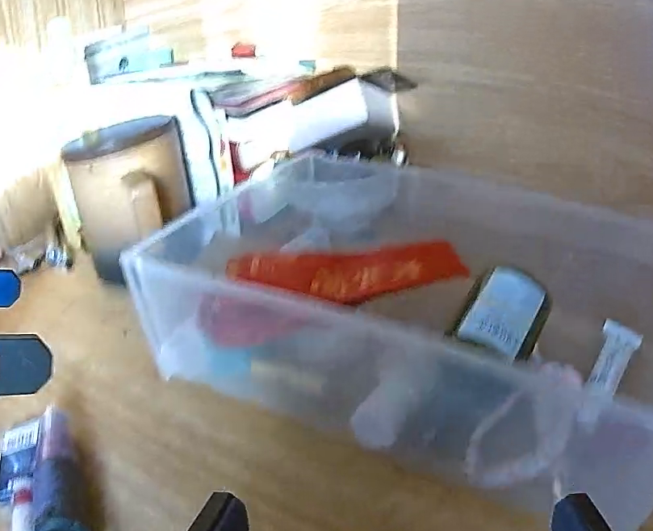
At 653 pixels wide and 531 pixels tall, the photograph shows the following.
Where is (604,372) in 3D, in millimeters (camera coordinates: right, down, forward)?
(144, 51, 225)

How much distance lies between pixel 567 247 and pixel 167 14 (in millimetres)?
484

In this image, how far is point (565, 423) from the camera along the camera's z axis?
0.141m

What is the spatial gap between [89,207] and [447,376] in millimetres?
286

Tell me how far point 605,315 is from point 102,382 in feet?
1.006

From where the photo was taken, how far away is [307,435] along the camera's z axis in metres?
0.224

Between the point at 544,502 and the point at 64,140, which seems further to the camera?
the point at 64,140

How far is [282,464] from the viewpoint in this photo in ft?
0.689

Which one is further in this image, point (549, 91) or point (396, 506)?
point (549, 91)

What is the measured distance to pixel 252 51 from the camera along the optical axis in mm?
444

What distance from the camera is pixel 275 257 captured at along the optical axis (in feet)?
0.879

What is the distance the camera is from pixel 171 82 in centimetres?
35.7

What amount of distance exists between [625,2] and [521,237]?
0.202m

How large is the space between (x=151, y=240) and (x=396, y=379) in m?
0.146

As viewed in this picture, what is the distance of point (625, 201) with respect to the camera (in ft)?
1.115

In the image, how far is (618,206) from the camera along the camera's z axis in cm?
34.4

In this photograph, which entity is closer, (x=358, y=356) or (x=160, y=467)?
(x=358, y=356)

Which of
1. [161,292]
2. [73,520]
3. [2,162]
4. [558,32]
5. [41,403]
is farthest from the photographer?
[2,162]

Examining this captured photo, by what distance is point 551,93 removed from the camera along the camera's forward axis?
34.0 centimetres

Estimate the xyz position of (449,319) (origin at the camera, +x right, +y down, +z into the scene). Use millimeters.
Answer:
(60, 25, 237)

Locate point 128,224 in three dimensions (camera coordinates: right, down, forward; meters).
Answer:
(-0.139, -0.034, 0.334)

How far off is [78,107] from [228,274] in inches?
9.62

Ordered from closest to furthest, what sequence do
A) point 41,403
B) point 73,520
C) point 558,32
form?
point 73,520
point 41,403
point 558,32
